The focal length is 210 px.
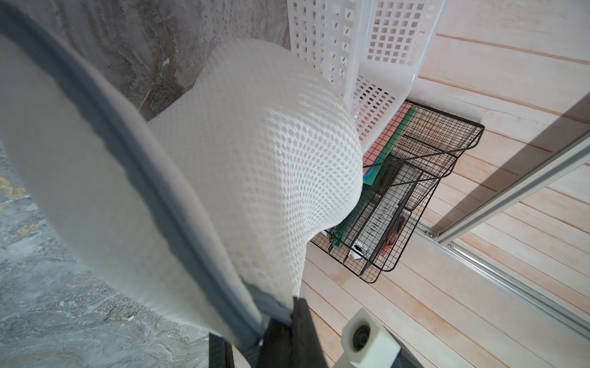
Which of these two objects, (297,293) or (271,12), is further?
(271,12)

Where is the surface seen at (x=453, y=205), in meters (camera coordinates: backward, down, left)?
(-0.625, 0.061, -0.468)

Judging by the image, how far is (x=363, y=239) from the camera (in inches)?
20.82

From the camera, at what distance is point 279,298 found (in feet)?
0.258

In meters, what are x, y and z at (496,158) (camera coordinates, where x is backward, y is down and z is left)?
(-0.463, -0.051, -0.434)

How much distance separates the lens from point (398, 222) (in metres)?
0.544

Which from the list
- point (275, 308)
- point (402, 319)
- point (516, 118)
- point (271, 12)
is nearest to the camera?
point (275, 308)

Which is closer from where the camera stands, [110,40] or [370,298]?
[110,40]

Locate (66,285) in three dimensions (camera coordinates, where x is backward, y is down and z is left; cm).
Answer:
(-16.8, 8.0, 19.3)

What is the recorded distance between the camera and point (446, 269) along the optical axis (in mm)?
716

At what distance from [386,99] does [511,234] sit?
21.34 inches

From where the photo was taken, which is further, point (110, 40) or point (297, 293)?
point (110, 40)

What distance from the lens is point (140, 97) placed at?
0.151 m

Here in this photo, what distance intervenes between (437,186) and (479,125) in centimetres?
23.2

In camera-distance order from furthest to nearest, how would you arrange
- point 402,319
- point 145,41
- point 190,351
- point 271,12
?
point 402,319 → point 190,351 → point 271,12 → point 145,41

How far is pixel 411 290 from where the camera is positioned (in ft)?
2.294

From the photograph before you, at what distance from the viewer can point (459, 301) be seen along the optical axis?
67.3cm

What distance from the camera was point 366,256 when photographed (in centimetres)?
52.0

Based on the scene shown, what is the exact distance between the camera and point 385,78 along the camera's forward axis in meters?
0.378

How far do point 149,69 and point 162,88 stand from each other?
15 mm

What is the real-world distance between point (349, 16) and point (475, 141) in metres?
0.462

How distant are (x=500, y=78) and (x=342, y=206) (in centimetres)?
42.8

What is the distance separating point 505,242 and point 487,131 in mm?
371
